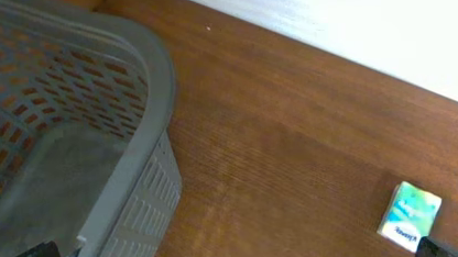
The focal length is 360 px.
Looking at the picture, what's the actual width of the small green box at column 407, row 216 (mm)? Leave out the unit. 57
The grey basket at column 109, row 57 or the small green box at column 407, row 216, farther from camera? small green box
